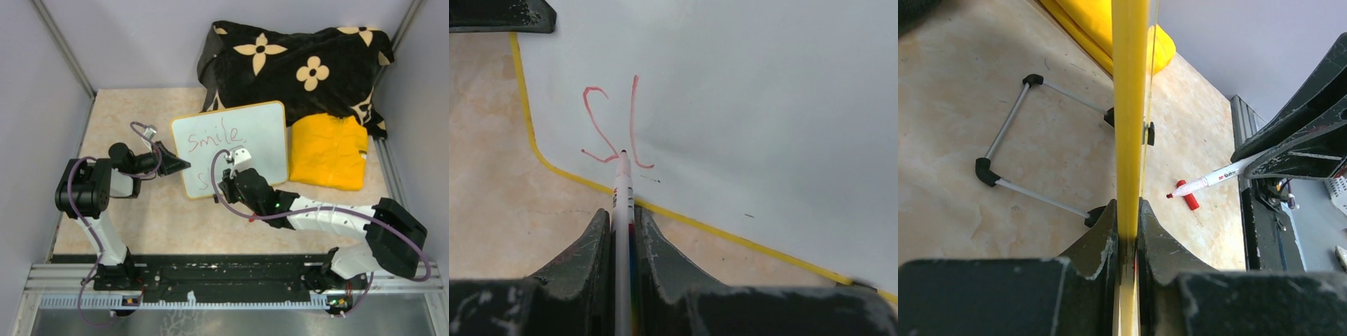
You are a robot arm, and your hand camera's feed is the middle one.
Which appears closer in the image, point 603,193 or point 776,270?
point 776,270

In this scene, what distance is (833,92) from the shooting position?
0.529ft

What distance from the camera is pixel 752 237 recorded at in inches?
9.21

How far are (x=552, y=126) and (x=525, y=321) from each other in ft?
0.735

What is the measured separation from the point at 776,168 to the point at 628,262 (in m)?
0.115

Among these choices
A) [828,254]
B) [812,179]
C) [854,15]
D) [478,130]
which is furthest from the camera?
[478,130]

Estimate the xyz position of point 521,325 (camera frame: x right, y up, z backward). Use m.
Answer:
(-0.016, -0.017, -0.034)

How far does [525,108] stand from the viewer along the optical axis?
0.794 feet

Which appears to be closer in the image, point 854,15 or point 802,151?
point 854,15

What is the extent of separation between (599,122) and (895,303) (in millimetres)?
219

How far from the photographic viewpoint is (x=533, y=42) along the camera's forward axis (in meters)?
0.204

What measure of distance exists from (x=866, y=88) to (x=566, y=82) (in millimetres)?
165

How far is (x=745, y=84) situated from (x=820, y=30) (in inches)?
1.55

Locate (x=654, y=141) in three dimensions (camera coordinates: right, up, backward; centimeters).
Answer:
(-1.3, 1.6, -21.6)

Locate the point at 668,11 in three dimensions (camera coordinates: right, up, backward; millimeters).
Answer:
(-3, 76, -165)

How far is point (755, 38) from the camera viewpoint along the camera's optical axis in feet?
0.521

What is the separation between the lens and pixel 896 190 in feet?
0.586

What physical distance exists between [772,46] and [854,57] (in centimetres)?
3.3

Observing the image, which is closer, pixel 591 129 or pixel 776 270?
pixel 591 129

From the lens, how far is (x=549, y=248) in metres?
0.274

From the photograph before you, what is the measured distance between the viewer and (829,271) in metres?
0.227

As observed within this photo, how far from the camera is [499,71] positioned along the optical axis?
1.070ft

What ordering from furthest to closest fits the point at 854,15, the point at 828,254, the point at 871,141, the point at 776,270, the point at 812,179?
the point at 776,270, the point at 828,254, the point at 812,179, the point at 871,141, the point at 854,15
